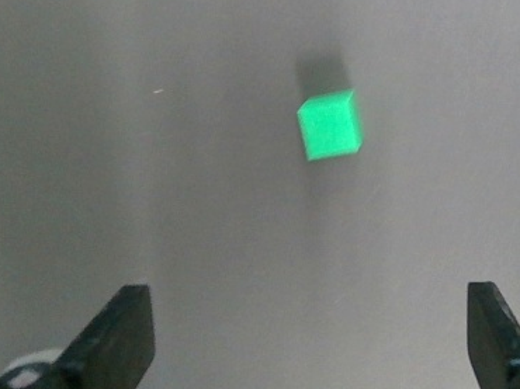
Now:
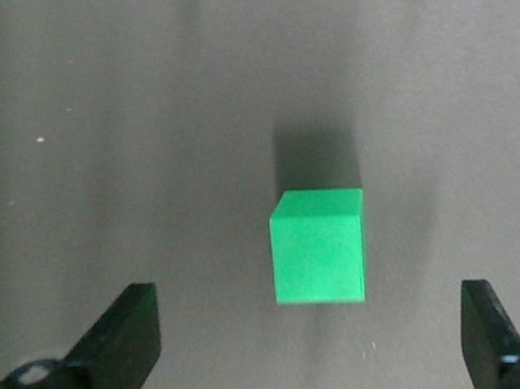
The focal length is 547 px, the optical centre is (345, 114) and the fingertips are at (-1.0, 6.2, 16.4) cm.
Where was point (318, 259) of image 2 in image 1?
[331, 131]
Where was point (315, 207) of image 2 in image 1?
[327, 102]
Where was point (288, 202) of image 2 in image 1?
[310, 103]
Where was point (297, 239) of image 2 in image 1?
[317, 121]
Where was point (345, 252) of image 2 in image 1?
[348, 125]
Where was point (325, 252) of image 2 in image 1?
[335, 127]
